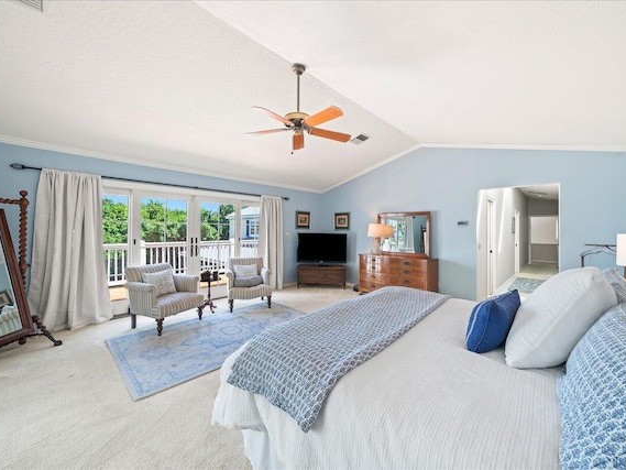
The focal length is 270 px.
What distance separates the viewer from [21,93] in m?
2.57

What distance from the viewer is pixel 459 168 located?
4534 mm

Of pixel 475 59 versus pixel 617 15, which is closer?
pixel 617 15

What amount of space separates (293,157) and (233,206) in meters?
1.57

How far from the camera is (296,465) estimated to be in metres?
1.08

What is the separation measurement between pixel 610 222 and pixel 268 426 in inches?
180

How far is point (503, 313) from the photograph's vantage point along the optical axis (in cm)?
132

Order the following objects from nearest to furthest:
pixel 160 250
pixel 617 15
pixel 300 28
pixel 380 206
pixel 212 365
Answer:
pixel 617 15
pixel 300 28
pixel 212 365
pixel 160 250
pixel 380 206

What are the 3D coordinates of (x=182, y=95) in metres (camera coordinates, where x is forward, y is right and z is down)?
(2.80, -1.31, -1.41)

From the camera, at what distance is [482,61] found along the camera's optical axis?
6.61 ft

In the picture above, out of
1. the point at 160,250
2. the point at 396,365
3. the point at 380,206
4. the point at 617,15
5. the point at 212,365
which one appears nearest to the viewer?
the point at 396,365

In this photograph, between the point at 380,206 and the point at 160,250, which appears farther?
the point at 380,206

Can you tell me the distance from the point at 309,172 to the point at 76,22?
3.86 m

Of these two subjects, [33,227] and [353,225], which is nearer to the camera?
[33,227]

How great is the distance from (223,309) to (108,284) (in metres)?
1.65

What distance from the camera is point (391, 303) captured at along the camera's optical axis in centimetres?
205

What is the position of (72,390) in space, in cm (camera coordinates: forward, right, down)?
(220, -187, 121)

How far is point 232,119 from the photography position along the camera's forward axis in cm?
334

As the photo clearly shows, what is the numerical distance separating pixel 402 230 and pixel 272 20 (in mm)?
4102

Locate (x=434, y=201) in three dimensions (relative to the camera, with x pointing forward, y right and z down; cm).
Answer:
(486, 219, -59)

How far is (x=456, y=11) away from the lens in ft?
5.26

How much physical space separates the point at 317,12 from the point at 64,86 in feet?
7.73

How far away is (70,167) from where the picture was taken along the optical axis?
3.64 meters
